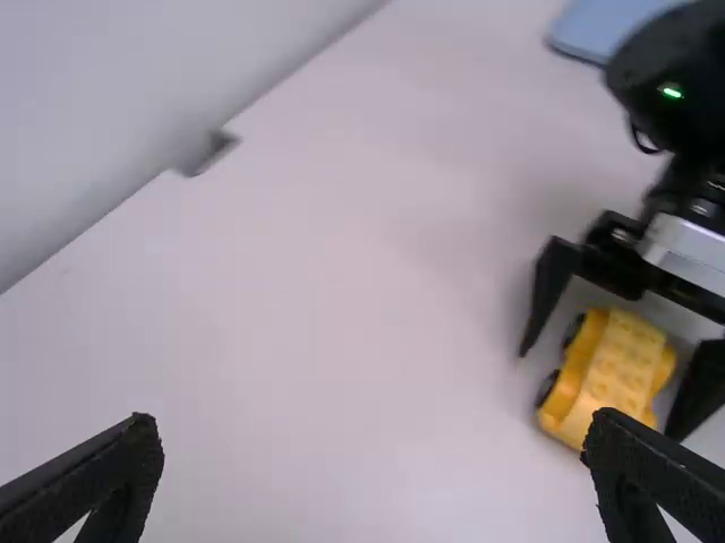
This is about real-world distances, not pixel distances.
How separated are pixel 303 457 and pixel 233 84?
0.36 m

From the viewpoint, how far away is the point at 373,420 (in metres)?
0.28

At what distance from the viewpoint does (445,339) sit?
309mm

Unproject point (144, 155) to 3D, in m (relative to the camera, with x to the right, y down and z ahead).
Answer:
(-0.203, -0.108, 0.392)

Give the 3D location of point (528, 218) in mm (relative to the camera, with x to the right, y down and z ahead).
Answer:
(133, -48, 375)

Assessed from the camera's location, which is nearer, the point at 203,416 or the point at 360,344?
the point at 203,416

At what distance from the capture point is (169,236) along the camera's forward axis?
357 mm

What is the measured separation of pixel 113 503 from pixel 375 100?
451 mm

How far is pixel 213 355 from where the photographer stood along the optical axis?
0.30 m

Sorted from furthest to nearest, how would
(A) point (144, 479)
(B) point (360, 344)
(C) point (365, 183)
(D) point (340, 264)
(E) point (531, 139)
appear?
(E) point (531, 139), (C) point (365, 183), (D) point (340, 264), (B) point (360, 344), (A) point (144, 479)

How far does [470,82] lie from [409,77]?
6.8cm

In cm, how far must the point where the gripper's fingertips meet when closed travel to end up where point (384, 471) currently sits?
18.4

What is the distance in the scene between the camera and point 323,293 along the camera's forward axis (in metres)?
0.33

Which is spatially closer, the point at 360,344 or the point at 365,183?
the point at 360,344

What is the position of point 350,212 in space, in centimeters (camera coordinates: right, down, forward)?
(-1.8, -5.4, 37.5)

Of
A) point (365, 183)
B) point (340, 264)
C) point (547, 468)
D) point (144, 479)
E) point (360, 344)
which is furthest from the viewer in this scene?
point (365, 183)

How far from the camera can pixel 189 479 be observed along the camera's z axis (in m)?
0.26

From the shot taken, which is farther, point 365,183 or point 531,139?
point 531,139

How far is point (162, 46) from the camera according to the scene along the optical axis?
14.13 inches

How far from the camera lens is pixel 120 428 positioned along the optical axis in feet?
0.27

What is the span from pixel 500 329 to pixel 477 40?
0.40 meters

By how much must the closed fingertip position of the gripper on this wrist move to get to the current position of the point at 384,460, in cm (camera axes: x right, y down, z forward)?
(0.7, 7.6, 16.8)

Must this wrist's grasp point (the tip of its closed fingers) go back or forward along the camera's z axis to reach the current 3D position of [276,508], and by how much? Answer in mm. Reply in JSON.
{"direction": "forward", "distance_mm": 152}

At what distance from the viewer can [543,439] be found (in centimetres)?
27.2

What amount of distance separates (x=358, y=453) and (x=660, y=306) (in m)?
0.25

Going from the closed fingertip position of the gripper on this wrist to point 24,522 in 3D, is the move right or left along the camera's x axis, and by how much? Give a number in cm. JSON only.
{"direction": "left", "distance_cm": 4.8}

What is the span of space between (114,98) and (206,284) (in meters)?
0.17
